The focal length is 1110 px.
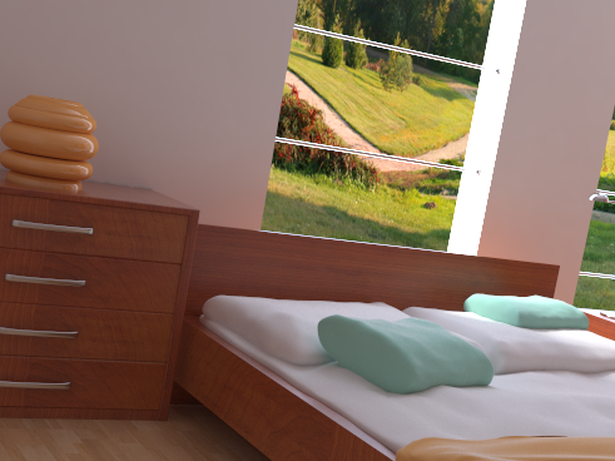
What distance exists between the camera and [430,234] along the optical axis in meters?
6.34

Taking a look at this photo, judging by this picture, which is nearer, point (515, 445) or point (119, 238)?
point (515, 445)

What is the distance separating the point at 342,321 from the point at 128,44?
3.82ft

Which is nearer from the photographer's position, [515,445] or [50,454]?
[515,445]

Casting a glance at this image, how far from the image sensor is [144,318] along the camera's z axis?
312cm

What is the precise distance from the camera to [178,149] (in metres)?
3.52

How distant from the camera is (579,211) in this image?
4.29 metres

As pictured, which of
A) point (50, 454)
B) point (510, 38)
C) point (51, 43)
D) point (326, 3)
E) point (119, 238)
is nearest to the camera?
point (50, 454)

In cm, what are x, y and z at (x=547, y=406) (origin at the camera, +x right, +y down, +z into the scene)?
(61, 45, 278)

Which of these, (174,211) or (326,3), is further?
(326,3)

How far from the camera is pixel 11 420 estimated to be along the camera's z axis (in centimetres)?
298

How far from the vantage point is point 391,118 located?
6.17m

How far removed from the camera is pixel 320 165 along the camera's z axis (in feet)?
20.0

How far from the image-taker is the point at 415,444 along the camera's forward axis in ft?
7.30

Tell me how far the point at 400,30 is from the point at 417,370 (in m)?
3.74

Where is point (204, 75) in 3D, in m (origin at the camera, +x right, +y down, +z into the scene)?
(-0.32, -0.48, 3.51)

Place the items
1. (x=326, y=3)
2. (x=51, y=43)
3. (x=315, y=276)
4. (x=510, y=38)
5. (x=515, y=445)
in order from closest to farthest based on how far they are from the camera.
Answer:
1. (x=515, y=445)
2. (x=51, y=43)
3. (x=315, y=276)
4. (x=510, y=38)
5. (x=326, y=3)

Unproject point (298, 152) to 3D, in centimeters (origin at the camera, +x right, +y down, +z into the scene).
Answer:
(-5, -42, 602)

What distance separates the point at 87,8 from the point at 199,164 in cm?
59

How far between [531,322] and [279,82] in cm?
112

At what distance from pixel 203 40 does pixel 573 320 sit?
147cm

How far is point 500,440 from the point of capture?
2356 millimetres

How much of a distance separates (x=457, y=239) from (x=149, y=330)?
59.3 inches
